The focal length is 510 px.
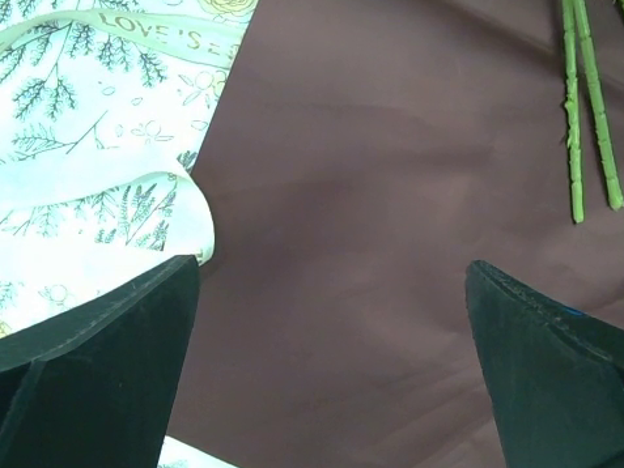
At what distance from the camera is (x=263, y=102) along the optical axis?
0.261m

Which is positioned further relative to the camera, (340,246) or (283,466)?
(283,466)

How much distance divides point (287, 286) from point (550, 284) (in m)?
0.142

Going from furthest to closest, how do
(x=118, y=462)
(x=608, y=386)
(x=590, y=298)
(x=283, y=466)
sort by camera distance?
(x=283, y=466), (x=590, y=298), (x=118, y=462), (x=608, y=386)

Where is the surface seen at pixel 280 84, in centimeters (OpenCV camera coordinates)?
(-1.6, -7.6, 25.8)

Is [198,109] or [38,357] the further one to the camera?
[198,109]

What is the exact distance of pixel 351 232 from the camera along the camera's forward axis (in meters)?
0.272

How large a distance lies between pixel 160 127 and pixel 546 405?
0.229 meters

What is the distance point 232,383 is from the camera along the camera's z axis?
0.960ft

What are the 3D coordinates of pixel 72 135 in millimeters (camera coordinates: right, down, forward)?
(-125, -52, 270)

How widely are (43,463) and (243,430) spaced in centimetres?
23.6

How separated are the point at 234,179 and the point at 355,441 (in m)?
0.162

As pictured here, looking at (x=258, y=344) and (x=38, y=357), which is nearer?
(x=38, y=357)

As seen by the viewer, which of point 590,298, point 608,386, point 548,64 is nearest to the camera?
point 608,386

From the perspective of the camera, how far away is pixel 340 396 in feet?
0.956

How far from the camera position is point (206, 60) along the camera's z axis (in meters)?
0.259

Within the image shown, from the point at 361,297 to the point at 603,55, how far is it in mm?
176

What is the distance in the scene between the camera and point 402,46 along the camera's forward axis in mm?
251

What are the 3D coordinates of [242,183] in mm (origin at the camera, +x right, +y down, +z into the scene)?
(-36, -27, 270)

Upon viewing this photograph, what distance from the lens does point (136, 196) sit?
0.902 feet

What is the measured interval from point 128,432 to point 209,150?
0.599 feet

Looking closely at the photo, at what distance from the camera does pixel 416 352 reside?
28.4 cm

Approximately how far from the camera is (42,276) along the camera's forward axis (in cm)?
28.7
